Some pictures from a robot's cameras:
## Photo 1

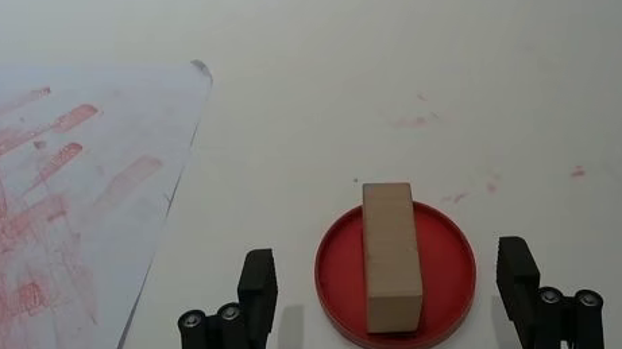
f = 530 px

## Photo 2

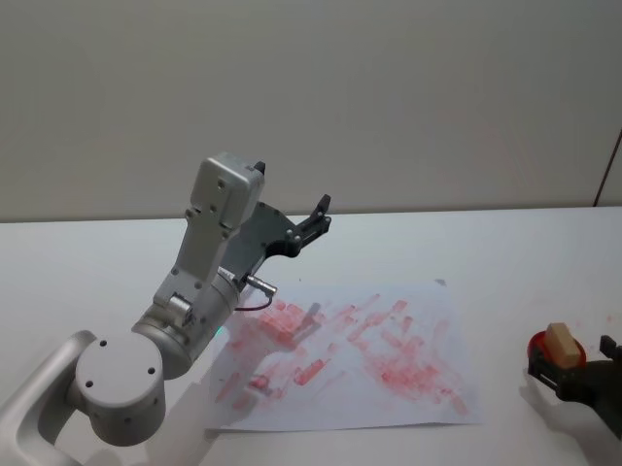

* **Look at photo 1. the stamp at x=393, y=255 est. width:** 1.9 centimetres
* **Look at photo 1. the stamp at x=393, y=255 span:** 5.5 centimetres
